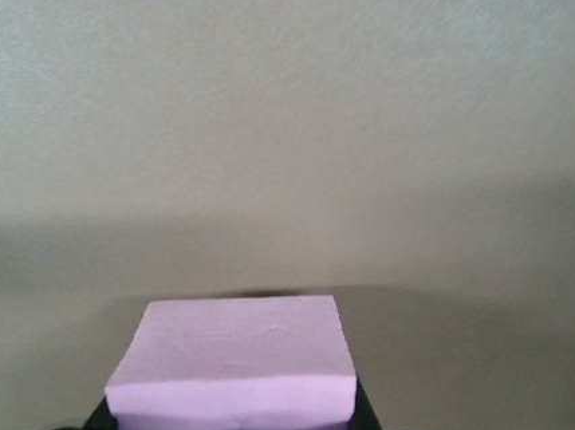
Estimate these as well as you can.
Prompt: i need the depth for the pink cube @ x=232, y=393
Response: 12.2 cm or so.

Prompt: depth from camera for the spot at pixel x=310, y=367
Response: Close to 12.8 cm.

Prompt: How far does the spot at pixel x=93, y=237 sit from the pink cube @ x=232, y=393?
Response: Around 11.3 cm, point to point.

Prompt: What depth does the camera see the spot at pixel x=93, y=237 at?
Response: About 20.8 cm from the camera.

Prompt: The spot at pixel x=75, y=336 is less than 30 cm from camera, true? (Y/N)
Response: Y

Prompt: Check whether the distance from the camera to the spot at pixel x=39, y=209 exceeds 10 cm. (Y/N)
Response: Y

